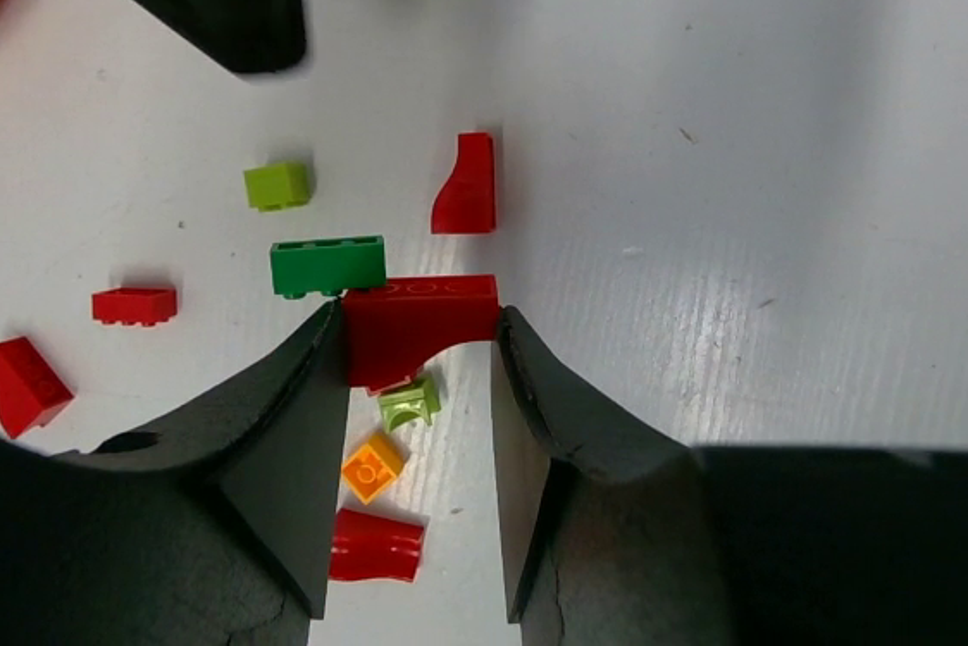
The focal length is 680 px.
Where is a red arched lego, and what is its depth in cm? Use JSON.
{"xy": [464, 207], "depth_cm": 21.4}
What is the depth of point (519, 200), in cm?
22.5
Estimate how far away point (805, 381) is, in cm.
21.3
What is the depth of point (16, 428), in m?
0.246
